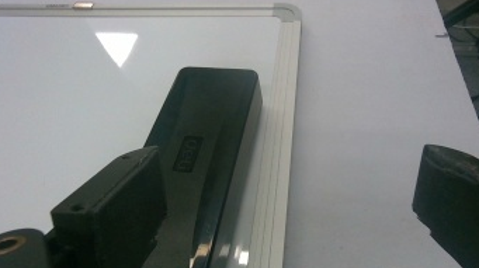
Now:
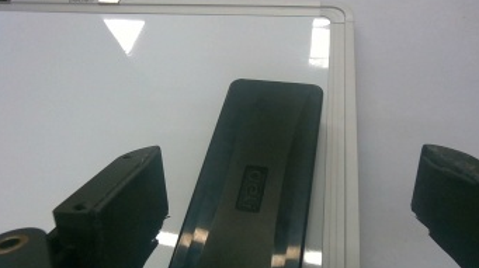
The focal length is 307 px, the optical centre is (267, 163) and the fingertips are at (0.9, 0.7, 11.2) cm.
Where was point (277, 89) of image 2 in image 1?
[217, 74]
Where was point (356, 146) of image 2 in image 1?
[291, 125]
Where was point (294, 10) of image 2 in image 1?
[250, 11]
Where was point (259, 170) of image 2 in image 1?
[195, 139]
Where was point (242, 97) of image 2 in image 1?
[187, 81]
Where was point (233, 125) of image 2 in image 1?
[177, 104]
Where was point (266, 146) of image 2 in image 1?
[203, 120]
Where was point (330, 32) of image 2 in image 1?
[280, 30]
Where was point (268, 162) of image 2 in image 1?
[203, 133]
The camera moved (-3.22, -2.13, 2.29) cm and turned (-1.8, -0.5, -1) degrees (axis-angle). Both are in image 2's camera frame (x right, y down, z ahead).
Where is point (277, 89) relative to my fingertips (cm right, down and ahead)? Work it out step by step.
Match in image 1: (217, 74)
Lens distortion: small
Corrected for the turn = (217, 74) rotated by (1.8, 0.5, 1) degrees = (221, 63)
Disparity in x = 221 - 277 = -56 px
Pixels from centre = 221 - 267 = -46 px
Depth = (focal length · move right - pixels from centre · move ahead) / disparity = (307 · (-3.22) - (-46) · 2.29) / (-56) = (-988.54 - (-105.34)) / (-56) = -883.2 / (-56) = 15.8 cm
Right of the camera = (x - centre x) · depth / focal length = (277 - 267) · 15.8 / 307 = 0.5 cm
Down from the camera = (y - centre y) · depth / focal length = (89 - 163) · 15.8 / 307 = -3.8 cm
Offset = (right, down, depth) - fingertips = (0.5, -3.8, 15.8) - (0.9, 0.7, 11.2) = (-0.4, -4.5, 4.6) cm
If I closed now, would that point be between the fingertips? no
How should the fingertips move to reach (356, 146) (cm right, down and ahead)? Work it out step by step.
Match in image 1: (291, 125)
Lens distortion: small
Corrected for the turn = (291, 125) rotated by (1.8, 0.5, 1) degrees = (295, 116)
Disparity in x = 295 - 356 = -61 px
Pixels from centre = 295 - 267 = 28 px
Depth = (focal length · move right - pixels from centre · move ahead) / disparity = (307 · (-3.22) - 28 · 2.29) / (-61) = (-988.54 - 64.12) / (-61) = -1052.66 / (-61) = 17.3 cm
Right of the camera = (x - centre x) · depth / focal length = (356 - 267) · 17.3 / 307 = 5.0 cm
Down from the camera = (y - centre y) · depth / focal length = (146 - 163) · 17.3 / 307 = -1.0 cm
Offset = (right, down, depth) - fingertips = (5.0, -1.0, 17.3) - (0.9, 0.7, 11.2) = (4.1, -1.7, 6.1) cm
If I closed now, would that point be between the fingertips? no
